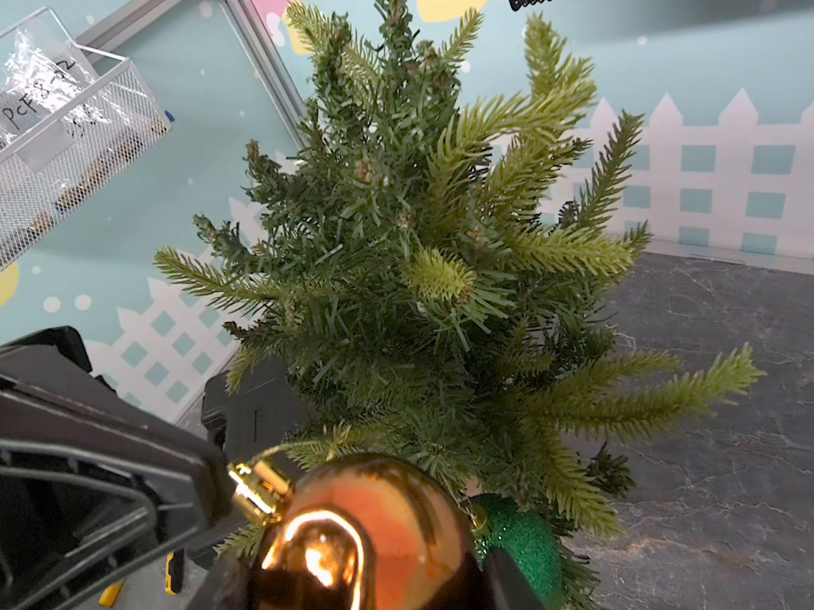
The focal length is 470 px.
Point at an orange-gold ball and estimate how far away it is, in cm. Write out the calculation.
Position in the image: (364, 583)
Endpoints: (252, 594), (475, 594)
Apparent span = 475 - 252 = 223 px
Real span ≈ 3.7 cm
Distance = focal length · real span / apparent span = 470 · 3.7 / 223 = 7.8 cm
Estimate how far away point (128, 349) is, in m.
0.73
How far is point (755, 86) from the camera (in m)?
0.42
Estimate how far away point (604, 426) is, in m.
0.21
